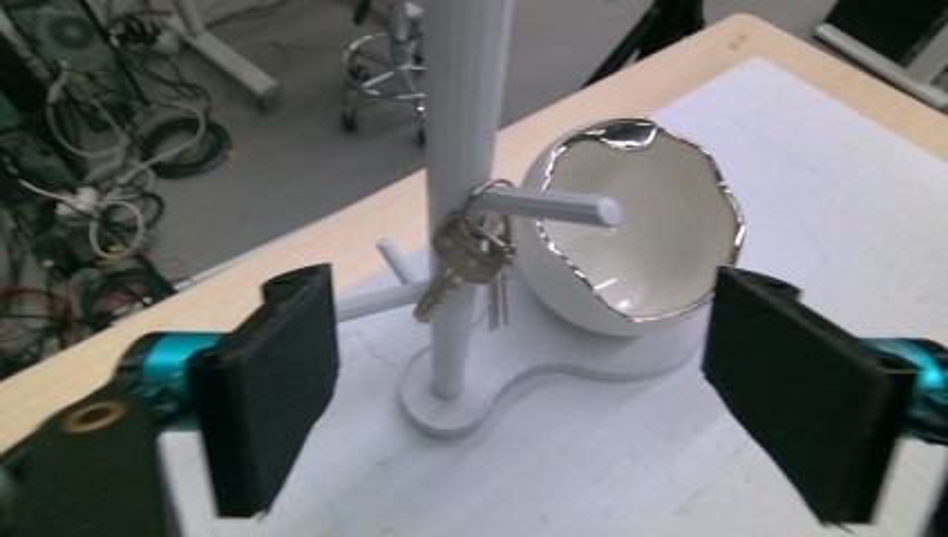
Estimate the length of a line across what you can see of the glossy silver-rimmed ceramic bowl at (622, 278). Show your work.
True size ≈ 13.1 cm
Edge pixels: (576, 322), (674, 136)
Size in the image = √((674 - 576)² + (322 - 136)²) = 210 px
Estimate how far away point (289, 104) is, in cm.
143.9
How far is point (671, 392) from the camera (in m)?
0.318
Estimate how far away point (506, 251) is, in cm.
14.9
